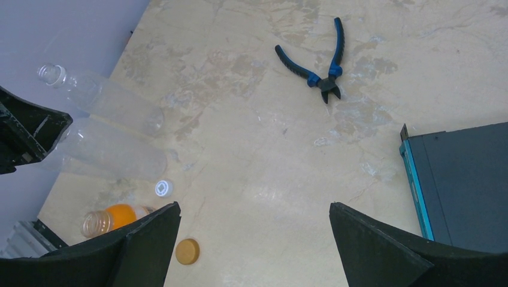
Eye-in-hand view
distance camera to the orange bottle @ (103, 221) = 37.5 cm
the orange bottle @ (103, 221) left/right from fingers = 22.2 cm to the left
